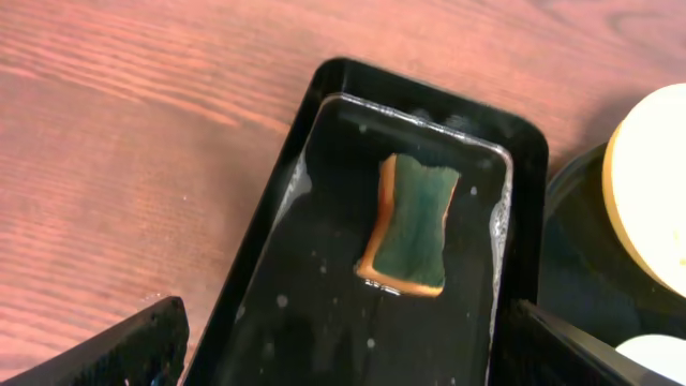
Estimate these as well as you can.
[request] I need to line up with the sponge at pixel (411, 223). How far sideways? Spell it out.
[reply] Four centimetres right
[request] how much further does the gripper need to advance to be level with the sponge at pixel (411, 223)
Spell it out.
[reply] Thirteen centimetres
